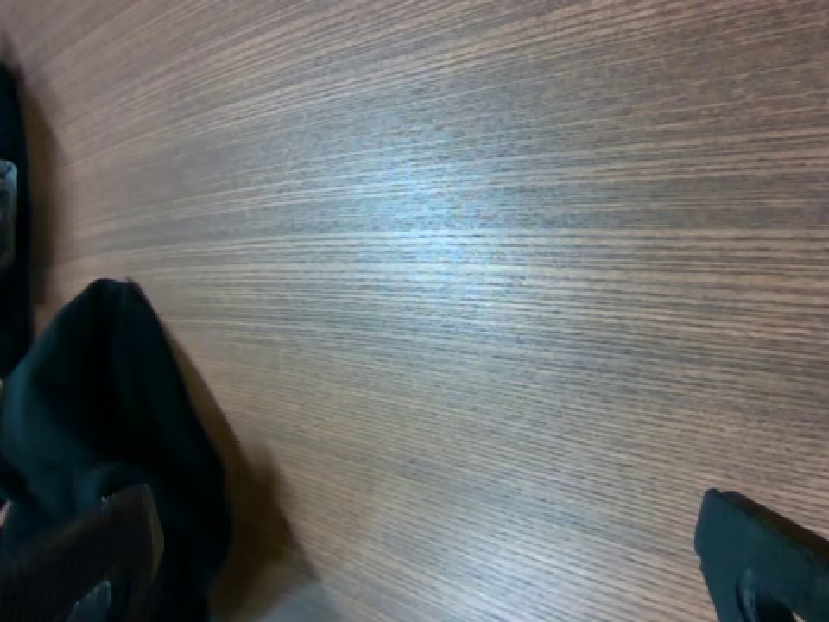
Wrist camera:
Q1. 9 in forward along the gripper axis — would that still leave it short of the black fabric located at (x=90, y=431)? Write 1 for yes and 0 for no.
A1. 0

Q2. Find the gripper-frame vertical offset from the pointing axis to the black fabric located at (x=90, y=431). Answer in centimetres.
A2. Move the gripper 11.1 cm down.

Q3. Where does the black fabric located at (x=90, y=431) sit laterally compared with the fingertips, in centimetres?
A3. I'd say 18.8 cm to the left.

